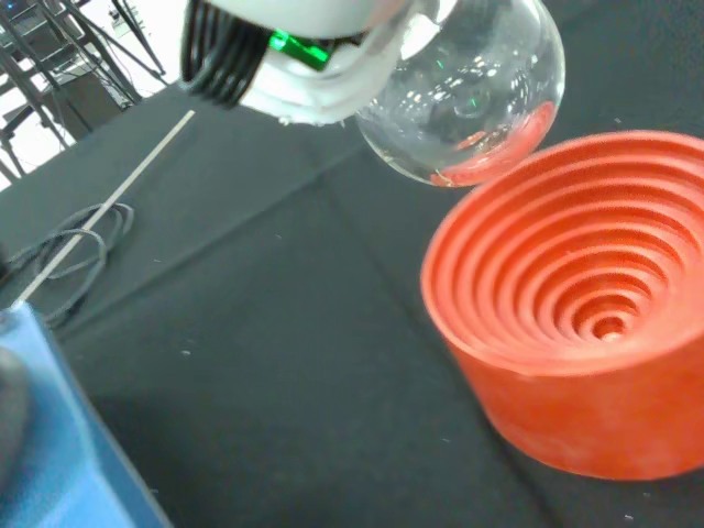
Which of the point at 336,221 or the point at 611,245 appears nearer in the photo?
the point at 611,245

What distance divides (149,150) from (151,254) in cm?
16.9

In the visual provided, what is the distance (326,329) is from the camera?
0.957 ft

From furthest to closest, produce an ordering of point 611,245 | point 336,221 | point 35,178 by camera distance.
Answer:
point 35,178
point 336,221
point 611,245

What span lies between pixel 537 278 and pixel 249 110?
35.5 centimetres

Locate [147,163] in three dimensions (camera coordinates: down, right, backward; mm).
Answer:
(-80, -163, -530)

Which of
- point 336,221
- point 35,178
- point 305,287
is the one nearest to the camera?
point 305,287

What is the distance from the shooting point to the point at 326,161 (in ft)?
1.33

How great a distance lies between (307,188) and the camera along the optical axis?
39.0 centimetres

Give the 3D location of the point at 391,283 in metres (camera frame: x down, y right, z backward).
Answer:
(0.008, 0.016, -0.295)

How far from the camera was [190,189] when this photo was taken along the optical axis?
1.512 feet

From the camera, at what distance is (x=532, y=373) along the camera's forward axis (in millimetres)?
167

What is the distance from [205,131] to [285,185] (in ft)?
0.52

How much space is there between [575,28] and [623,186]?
0.21m

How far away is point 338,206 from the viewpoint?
0.36 m

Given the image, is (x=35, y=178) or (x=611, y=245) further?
(x=35, y=178)

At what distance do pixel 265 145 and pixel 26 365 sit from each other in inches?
9.67

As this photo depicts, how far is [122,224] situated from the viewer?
466 millimetres

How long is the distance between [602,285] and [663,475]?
0.196 ft

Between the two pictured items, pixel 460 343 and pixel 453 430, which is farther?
pixel 453 430

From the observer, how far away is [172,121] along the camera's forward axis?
0.58 meters

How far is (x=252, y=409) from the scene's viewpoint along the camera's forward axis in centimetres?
27.6

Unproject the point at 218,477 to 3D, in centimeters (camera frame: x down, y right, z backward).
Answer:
(8.1, -5.2, -25.8)
